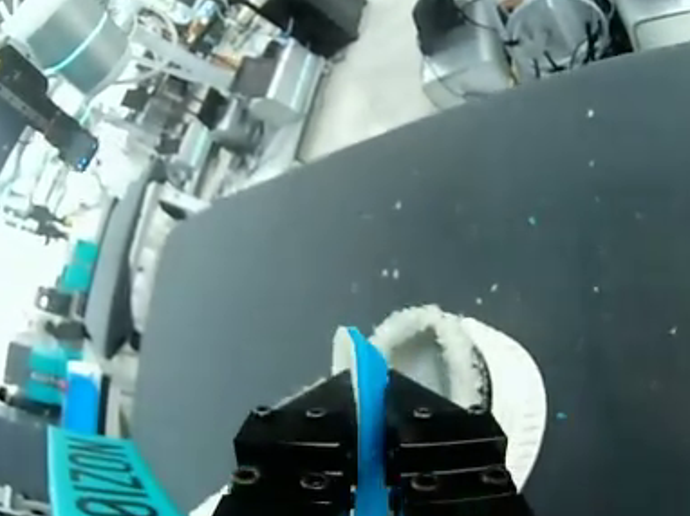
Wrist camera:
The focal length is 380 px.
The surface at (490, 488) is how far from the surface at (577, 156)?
15 centimeters
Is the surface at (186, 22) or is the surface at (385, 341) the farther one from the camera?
the surface at (186, 22)
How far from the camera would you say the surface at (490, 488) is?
7 centimeters
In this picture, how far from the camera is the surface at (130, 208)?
124 centimeters
